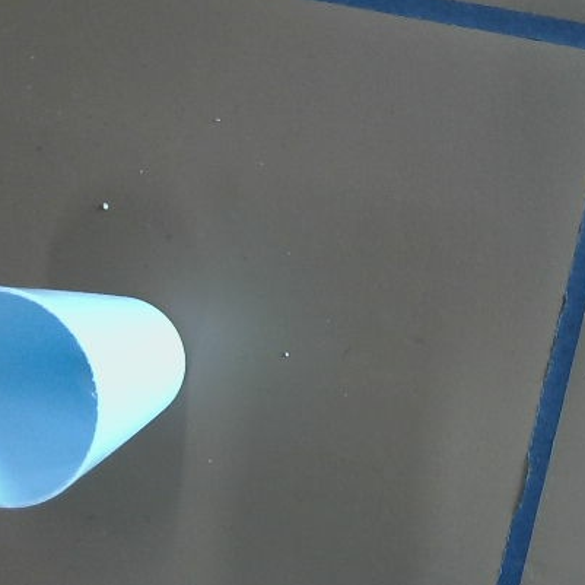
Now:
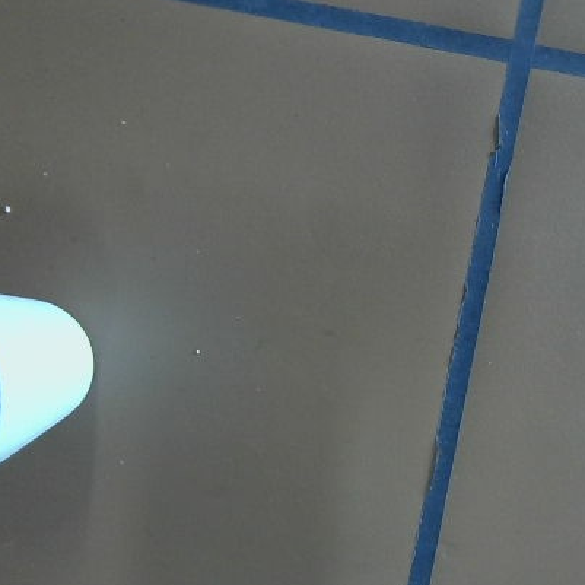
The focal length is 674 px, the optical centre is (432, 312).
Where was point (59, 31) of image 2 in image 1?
[156, 26]
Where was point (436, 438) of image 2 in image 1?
[528, 454]
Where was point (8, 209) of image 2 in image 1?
[105, 206]
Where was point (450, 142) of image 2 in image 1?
[554, 142]
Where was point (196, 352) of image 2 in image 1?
[284, 354]
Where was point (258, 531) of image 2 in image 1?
[342, 538]
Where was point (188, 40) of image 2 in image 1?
[284, 34]
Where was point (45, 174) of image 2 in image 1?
[142, 171]
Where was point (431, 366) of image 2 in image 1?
[524, 380]
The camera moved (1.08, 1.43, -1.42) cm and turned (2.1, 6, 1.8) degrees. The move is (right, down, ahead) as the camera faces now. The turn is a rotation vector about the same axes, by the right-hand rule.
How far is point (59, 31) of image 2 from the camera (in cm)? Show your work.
Same point in image 1: (156, 26)
Lens distortion: small
Corrected for the turn = (156, 26) rotated by (-2.1, -6, -1.8) degrees = (66, 51)
Shift in y = 51 − 31 = 20 px
Pixels from centre = 51 − 312 = -261 px
Depth = (focal length × move down − pixels from centre × move ahead) / shift = (674 × 1.43 − (-261) × (-1.42)) / 20 = (963.82 − 370.62) / 20 = 593.2 / 20 = 29.7 cm
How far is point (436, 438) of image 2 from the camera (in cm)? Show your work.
Same point in image 1: (528, 454)
Lens distortion: small
Corrected for the turn = (528, 454) rotated by (-2.1, -6, -1.8) degrees = (462, 477)
Shift in y = 477 − 438 = 39 px
Pixels from centre = 477 − 312 = 165 px
Depth = (focal length × move down − pixels from centre × move ahead) / shift = (674 × 1.43 − 165 × (-1.42)) / 39 = (963.82 − (-234.3)) / 39 = 1198.12 / 39 = 30.7 cm
